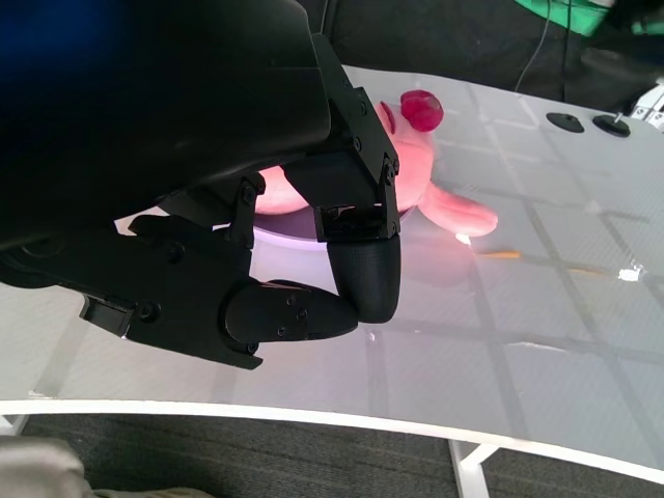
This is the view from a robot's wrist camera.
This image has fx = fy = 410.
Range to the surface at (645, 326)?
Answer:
12.9 in
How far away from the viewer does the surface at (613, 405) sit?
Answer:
10.5 in
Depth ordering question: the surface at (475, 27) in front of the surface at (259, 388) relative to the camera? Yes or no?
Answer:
no
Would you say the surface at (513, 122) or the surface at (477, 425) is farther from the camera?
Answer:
the surface at (513, 122)
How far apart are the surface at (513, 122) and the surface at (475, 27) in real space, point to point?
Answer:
18.7 in
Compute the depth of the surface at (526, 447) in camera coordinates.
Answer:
9.3 in
